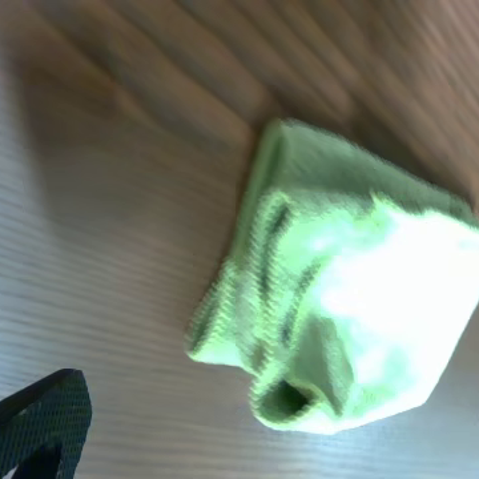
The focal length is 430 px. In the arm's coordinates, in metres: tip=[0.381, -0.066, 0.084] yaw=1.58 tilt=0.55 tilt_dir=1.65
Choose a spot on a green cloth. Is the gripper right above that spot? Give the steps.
Green cloth: pixel (335, 310)
Where the gripper would land: (153, 241)
Gap right in the image ≈ 0.058 m
Gap up in the image ≈ -0.027 m
Image right, in the arm's axes = (cos(yaw), sin(yaw)) = (cos(1.58), sin(1.58)) = (-0.009, 1.000)
Image up, in the arm's axes = (-sin(yaw), cos(yaw)) = (-1.000, -0.009)
Move = gap right * image right + gap up * image up = 0.058 * (-0.009, 1.000) + (-0.027) * (-1.000, -0.009) = (0.026, 0.058) m
New position = tip + move = (0.381, -0.066) + (0.026, 0.058) = (0.407, -0.008) m
Distance to move = sqrt(0.026^2 + 0.058^2) = 0.064 m
Lined up (within 0.02 m)? 0.064 >= 0.02, so no
